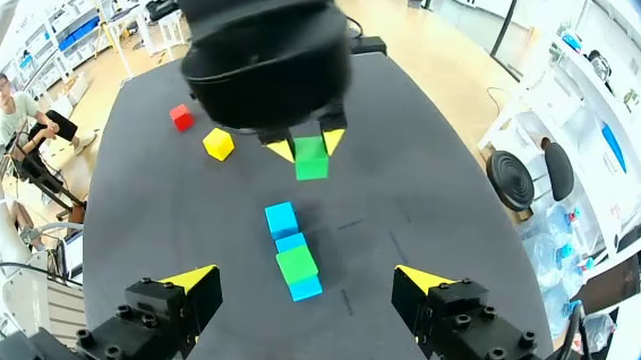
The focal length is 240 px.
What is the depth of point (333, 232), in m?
0.282
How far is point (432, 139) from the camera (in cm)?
36.4
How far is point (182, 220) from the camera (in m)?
0.281
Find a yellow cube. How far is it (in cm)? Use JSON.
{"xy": [219, 142], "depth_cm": 30.9}
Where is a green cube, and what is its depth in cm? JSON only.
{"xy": [312, 159], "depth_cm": 21.8}
